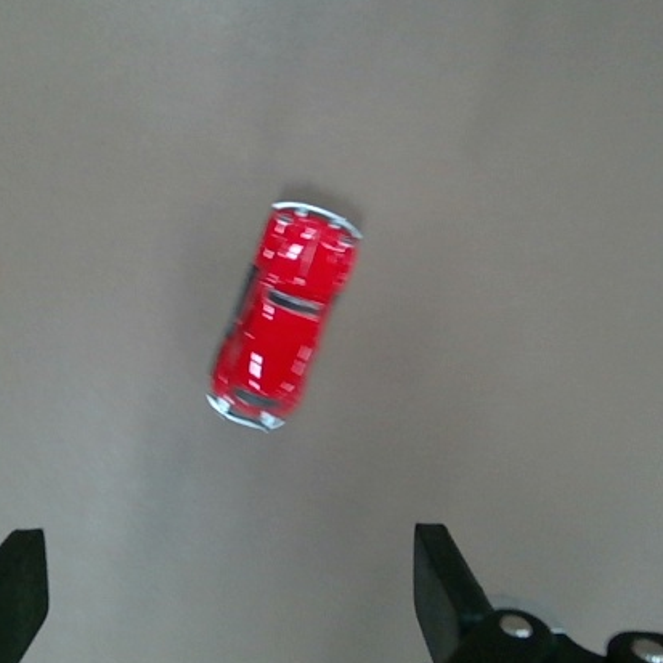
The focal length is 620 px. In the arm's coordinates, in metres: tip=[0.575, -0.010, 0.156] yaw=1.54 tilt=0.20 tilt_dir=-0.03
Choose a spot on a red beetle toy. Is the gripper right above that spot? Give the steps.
Red beetle toy: at (288, 317)
Going straight down, the gripper lands at: (250, 354)
Error right in the picture ≈ 0.017 m
Error up in the picture ≈ 0.019 m
Picture right, in the arm's axes = (cos(yaw), sin(yaw)) = (cos(1.54), sin(1.54)) = (0.031, 1.000)
Picture up, in the arm's axes = (-sin(yaw), cos(yaw)) = (-1.000, 0.031)
Move = error right × picture right + error up × picture up = 0.017 × (0.031, 1.000) + 0.019 × (-1.000, 0.031) = (-0.018, 0.018) m
Target = tip + move = (0.575, -0.010) + (-0.018, 0.018) = (0.557, 0.008) m
Distance to move = √((-0.018)² + 0.018²) = 0.025 m
Lined up (within 0.02 m)? 0.025 ≥ 0.02, so no
